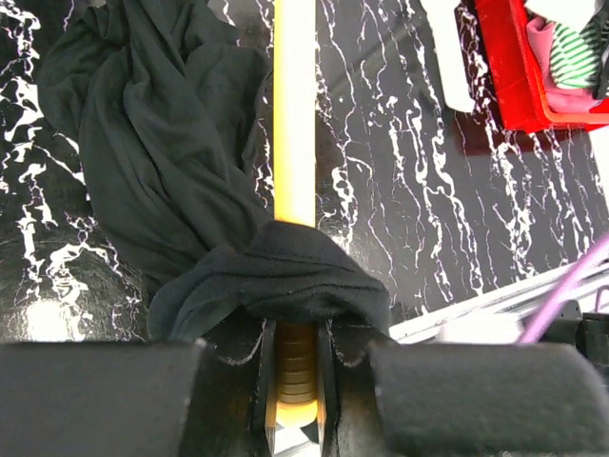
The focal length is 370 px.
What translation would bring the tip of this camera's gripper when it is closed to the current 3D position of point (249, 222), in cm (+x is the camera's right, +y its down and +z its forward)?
(-4.8, -2.8, 18.5)

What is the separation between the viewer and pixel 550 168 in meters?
0.633

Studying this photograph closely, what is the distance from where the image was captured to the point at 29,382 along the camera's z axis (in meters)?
0.032

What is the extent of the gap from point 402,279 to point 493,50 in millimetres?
407

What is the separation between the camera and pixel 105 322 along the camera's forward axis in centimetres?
32.8

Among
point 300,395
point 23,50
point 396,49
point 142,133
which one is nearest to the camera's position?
point 300,395

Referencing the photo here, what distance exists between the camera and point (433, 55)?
548 millimetres

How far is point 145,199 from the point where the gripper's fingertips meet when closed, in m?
0.207

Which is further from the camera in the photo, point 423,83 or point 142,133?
point 423,83

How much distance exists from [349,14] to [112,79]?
12.46 inches

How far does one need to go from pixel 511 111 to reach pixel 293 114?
59.9 centimetres

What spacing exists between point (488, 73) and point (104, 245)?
609 millimetres

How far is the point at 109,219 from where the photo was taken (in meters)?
0.314

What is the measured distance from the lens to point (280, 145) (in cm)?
9.7

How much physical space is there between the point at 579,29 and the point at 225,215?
54.2 centimetres

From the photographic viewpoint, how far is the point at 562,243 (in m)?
0.619

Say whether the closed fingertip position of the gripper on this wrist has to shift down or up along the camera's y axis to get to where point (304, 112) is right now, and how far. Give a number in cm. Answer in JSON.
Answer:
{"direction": "up", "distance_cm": 5.0}

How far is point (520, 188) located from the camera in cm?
59.1

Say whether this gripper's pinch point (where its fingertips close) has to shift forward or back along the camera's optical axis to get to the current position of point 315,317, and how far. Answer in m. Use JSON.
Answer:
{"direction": "back", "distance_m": 0.051}

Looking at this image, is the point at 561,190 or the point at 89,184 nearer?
the point at 89,184

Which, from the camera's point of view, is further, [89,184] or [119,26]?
[119,26]

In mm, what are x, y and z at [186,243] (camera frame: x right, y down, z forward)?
(-102, 10, 318)

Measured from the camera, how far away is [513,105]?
1.864 feet

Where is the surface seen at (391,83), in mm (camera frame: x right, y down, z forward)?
(118, -204, 507)

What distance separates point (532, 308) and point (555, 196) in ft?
0.672

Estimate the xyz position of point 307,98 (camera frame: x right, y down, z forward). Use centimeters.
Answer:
(0.1, -3.4, 9.5)

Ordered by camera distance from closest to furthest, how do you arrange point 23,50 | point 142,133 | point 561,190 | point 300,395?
1. point 300,395
2. point 142,133
3. point 23,50
4. point 561,190
